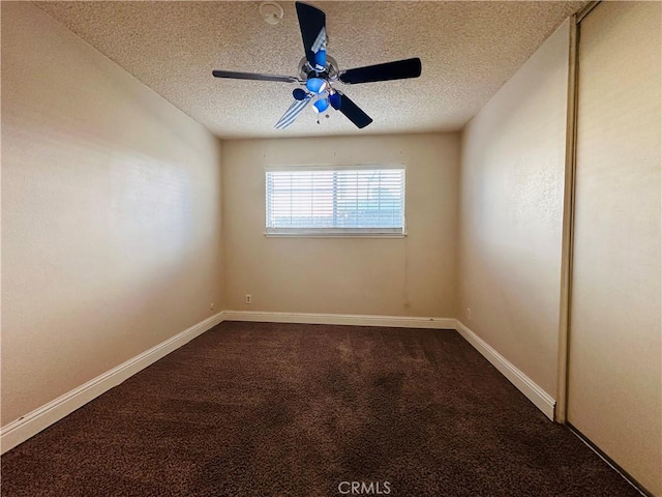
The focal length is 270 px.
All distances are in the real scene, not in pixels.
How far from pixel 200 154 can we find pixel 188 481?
10.3 ft

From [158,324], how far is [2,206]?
151 cm

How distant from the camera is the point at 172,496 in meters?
1.22

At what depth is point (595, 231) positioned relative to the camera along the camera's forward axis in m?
1.50

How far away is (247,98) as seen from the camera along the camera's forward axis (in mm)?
2600

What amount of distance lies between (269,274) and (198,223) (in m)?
1.13

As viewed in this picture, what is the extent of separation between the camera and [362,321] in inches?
144

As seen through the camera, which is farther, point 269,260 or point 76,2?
point 269,260

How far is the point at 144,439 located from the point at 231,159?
3.24 m

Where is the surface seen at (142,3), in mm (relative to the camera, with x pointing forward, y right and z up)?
(1548, -1067, 1383)

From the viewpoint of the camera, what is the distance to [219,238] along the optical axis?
3795mm

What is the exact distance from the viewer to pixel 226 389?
6.85 ft

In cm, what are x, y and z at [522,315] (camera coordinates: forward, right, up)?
(211, 148, -51)

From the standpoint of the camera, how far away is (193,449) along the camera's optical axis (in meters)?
1.49

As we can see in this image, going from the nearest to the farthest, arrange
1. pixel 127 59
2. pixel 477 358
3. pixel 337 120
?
pixel 127 59 → pixel 477 358 → pixel 337 120

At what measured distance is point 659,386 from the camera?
3.85 feet

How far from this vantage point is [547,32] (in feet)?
5.74

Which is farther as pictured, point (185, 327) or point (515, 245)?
point (185, 327)

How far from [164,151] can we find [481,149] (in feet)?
10.5

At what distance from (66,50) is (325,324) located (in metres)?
3.40

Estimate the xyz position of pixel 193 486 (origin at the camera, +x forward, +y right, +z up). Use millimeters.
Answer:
(1273, -637, -1104)

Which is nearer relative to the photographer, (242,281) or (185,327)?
(185,327)

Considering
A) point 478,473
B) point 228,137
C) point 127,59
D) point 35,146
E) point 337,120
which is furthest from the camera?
point 228,137
